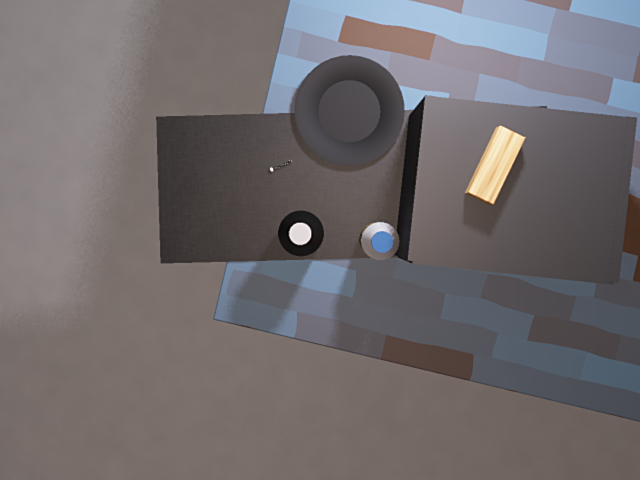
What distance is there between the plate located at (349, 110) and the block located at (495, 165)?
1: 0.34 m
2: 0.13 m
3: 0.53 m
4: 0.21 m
1
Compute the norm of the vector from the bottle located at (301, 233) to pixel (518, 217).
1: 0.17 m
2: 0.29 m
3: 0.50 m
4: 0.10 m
2
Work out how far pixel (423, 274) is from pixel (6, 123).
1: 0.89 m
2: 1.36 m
2
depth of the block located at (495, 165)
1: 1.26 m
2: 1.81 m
1
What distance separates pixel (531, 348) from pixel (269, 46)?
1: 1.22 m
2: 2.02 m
1
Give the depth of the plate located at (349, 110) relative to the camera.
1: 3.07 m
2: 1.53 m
2
